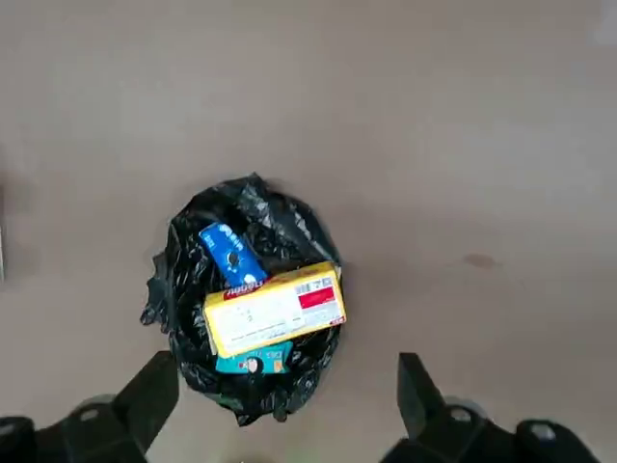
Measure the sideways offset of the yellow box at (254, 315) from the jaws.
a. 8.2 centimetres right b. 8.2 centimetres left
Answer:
b
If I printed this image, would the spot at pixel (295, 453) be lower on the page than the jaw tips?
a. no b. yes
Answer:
b
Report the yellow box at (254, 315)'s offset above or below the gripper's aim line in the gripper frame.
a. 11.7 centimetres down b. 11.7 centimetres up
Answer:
a
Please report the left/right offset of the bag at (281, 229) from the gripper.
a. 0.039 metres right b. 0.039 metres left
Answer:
b
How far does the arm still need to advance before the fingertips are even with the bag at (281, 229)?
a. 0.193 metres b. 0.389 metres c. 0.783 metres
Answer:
b
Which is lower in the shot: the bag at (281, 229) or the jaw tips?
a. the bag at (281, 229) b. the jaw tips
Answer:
b
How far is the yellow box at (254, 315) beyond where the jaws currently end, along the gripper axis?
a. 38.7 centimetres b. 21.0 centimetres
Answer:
a
